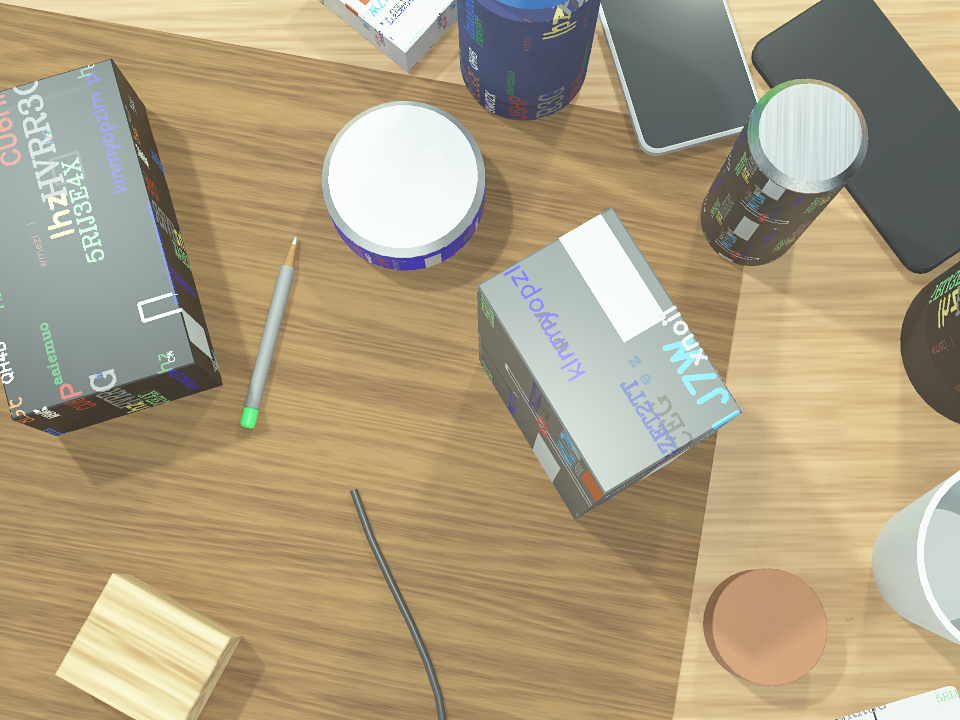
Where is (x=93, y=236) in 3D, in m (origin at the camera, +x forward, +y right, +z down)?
(0.621, -0.188, -0.060)

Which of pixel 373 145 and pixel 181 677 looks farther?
pixel 373 145

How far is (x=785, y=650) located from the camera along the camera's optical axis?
2.042 feet

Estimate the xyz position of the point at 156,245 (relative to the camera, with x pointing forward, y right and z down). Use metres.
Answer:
(0.620, -0.157, -0.056)

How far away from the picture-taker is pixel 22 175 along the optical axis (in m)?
0.627

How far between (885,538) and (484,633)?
20.6 centimetres

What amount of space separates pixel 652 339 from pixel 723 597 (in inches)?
7.22

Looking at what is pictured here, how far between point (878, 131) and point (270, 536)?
0.390m

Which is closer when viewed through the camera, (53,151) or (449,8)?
(53,151)

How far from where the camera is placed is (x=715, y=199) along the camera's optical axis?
25.21 inches

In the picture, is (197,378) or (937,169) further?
(937,169)

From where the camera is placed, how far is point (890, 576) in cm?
61.1

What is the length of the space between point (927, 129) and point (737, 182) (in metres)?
0.162

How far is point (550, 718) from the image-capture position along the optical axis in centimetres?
64.2

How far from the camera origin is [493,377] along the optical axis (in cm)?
64.9

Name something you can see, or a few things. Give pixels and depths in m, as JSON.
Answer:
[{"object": "cylinder", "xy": [765, 626], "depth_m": 0.624}, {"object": "box", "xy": [597, 363], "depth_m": 0.502}]

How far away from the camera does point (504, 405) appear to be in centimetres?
67.1

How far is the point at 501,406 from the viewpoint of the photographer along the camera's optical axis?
67.1cm
